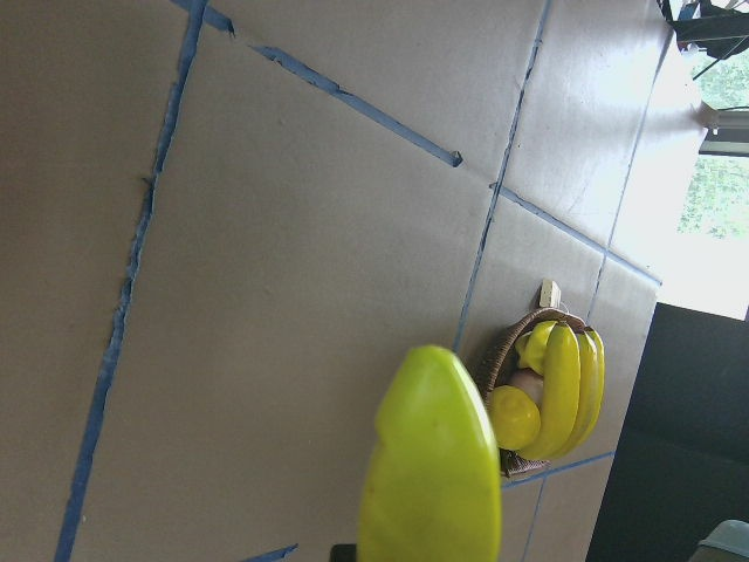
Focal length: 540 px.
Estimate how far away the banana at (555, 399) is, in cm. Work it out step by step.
True size ≈ 16.0 cm
Edge pixels: (540, 459), (573, 334)
Apparent size = √((573 - 540)² + (459 - 334)²) = 129 px
Depth = focal length × true size / apparent size = 540 × 16.0 / 129 = 67.0 cm
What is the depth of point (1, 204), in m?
0.279
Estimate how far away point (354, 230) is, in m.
0.474
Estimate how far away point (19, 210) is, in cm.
28.6
